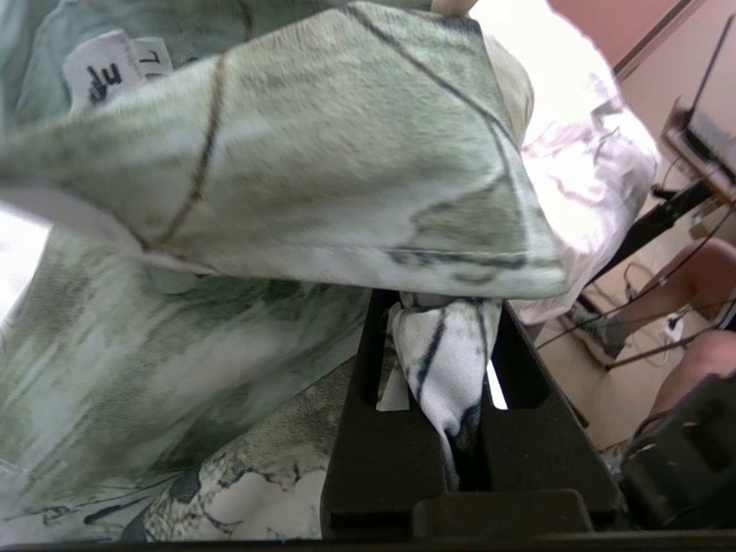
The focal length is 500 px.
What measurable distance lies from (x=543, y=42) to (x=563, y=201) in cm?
44.5

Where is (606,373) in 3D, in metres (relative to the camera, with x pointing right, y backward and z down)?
(0.811, -1.651, 0.334)

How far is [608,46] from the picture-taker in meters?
2.29

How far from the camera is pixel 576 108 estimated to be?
108.9 centimetres

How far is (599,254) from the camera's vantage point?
101.6cm

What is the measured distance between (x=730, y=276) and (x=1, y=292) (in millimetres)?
1613

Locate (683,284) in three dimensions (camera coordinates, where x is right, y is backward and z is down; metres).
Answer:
(0.927, -1.420, 0.024)

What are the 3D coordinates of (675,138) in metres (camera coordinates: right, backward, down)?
(0.612, -0.966, -0.275)

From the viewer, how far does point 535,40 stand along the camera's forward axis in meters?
1.14

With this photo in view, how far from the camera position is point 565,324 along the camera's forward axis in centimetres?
168.2

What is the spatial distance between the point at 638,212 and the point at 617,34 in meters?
1.48

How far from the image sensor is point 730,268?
52.72 inches

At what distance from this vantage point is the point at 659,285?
145.9 cm

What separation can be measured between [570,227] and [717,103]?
3182mm

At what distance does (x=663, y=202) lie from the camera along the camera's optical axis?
1287 millimetres

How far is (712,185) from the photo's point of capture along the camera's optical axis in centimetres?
95.9
